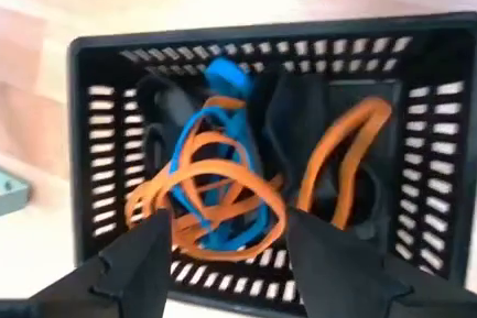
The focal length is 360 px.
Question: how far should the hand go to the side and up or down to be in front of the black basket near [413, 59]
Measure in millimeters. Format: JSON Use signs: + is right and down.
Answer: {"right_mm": 71, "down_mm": -45}

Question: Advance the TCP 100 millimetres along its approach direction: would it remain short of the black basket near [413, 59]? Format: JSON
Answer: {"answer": false}

